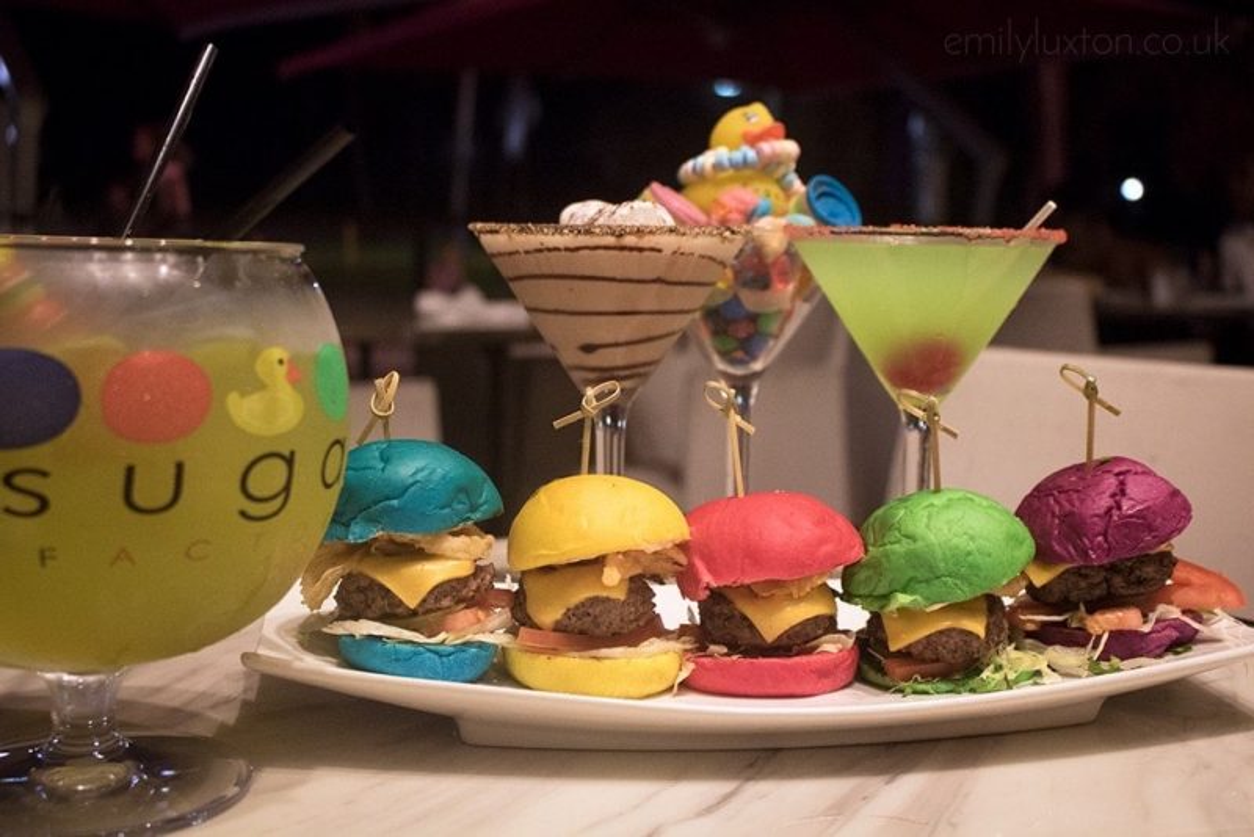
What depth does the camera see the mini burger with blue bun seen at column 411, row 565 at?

74.3 centimetres

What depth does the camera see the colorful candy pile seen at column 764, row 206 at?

99.7 centimetres

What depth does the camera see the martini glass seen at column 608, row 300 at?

87.0 centimetres

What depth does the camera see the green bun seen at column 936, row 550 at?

71.8 centimetres

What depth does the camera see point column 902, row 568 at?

72.1 centimetres

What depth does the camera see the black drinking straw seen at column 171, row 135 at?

65.7 centimetres

